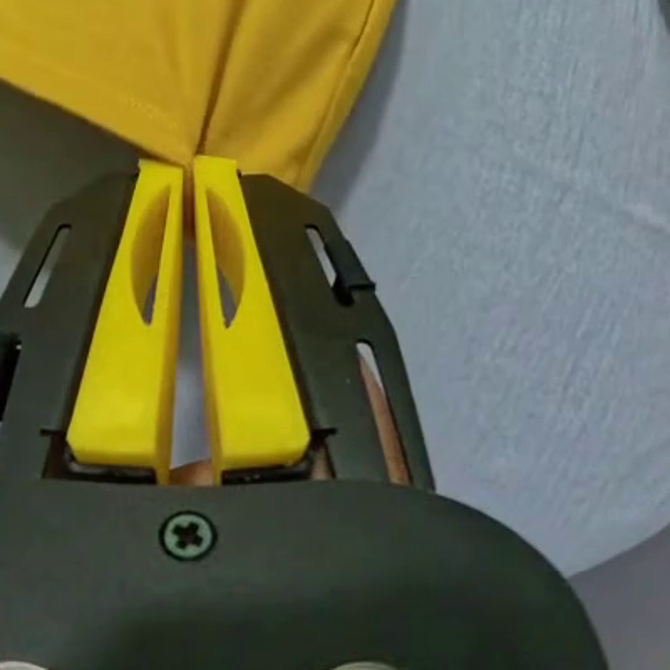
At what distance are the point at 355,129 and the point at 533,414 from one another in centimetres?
19.8

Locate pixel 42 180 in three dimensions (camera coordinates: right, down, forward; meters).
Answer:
(-0.167, -0.082, 0.221)

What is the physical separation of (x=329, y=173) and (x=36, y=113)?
0.180 metres

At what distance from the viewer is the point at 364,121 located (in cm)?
24.1

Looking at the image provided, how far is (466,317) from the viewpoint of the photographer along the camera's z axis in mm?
268

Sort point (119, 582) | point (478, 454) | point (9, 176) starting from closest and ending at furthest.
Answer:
point (119, 582)
point (9, 176)
point (478, 454)

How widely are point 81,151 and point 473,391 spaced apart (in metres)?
0.264

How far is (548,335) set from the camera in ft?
0.911

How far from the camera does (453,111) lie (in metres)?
0.247

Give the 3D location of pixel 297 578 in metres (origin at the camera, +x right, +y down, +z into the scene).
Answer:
(-0.003, 0.029, 0.054)

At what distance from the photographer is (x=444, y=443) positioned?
278mm

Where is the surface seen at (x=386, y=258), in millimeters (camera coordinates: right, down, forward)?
(28, -40, 255)

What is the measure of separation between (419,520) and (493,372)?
22.9 centimetres

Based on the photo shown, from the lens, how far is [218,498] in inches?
2.23

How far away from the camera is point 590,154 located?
264mm

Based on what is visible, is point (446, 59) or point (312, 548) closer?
point (312, 548)

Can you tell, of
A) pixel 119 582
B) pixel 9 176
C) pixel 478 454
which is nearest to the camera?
pixel 119 582

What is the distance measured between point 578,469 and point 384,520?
0.962ft

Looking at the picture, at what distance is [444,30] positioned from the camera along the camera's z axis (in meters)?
0.239

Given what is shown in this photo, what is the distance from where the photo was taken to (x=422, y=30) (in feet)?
0.778

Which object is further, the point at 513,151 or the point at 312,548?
the point at 513,151

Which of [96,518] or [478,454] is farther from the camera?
[478,454]

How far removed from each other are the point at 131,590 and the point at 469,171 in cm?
25.7
